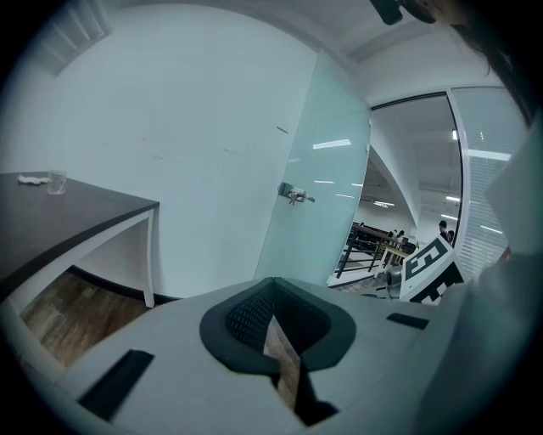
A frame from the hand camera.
Q1. More than 1000 mm between the camera and the spot at pixel (159, 229)? Return a boolean.
A1. False

Q2. How far off is the spot at pixel (260, 189) from whoever took this picture?
A2. Approx. 839 mm.

Q3. How far away does the spot at pixel (277, 132) sit from the point where this was shot?
A3. Approx. 796 mm.

